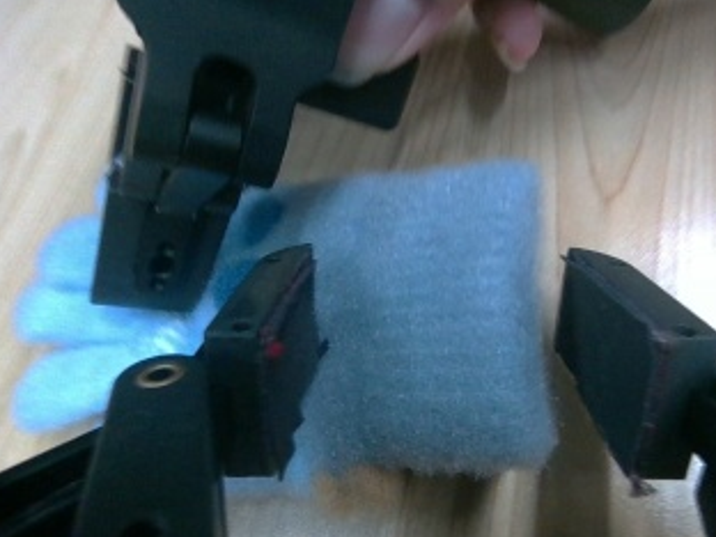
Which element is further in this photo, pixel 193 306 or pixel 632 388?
pixel 193 306

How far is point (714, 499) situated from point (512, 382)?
3.0 centimetres

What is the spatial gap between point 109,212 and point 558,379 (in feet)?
0.291

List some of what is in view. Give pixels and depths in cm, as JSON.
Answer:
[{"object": "grey cuff", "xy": [446, 327], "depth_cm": 8.7}]

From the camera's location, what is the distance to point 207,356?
68 mm

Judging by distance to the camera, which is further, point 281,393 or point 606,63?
point 606,63

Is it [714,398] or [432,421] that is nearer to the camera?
[714,398]

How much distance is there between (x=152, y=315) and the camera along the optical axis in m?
0.109

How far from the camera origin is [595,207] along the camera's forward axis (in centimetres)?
12.1

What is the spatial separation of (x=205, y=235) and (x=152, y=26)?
39 millimetres

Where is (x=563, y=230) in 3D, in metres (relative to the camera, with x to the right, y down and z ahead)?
(0.051, -0.009, 0.120)

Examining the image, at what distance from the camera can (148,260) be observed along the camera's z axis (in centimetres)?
9.7

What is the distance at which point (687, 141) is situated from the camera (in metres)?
0.121

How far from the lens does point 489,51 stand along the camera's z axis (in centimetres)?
15.5

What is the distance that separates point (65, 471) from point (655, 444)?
0.252ft

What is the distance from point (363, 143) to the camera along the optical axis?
0.153 metres

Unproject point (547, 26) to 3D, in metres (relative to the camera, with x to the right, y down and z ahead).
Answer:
(0.060, -0.076, 0.152)

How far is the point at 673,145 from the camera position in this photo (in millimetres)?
122
